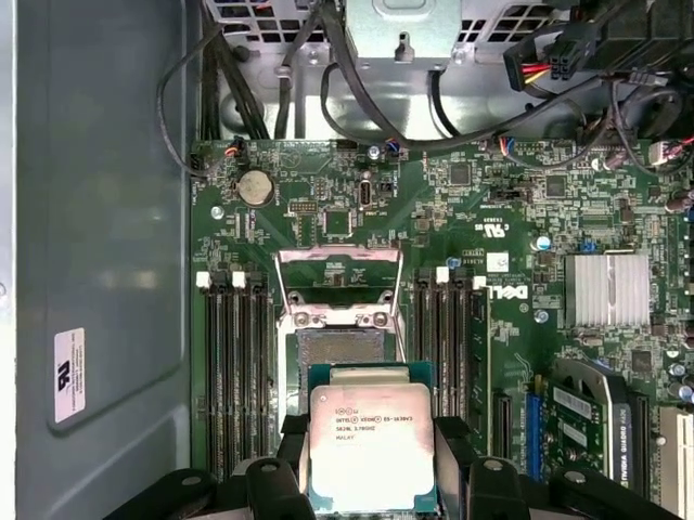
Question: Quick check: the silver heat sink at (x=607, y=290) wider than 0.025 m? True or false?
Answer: true

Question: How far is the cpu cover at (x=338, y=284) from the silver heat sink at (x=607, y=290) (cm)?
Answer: 15.7 cm

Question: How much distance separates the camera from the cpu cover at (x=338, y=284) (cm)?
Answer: 25.8 cm

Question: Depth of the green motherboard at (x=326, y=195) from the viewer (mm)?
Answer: 259 mm

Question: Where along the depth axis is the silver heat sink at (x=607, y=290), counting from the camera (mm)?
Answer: 247 mm

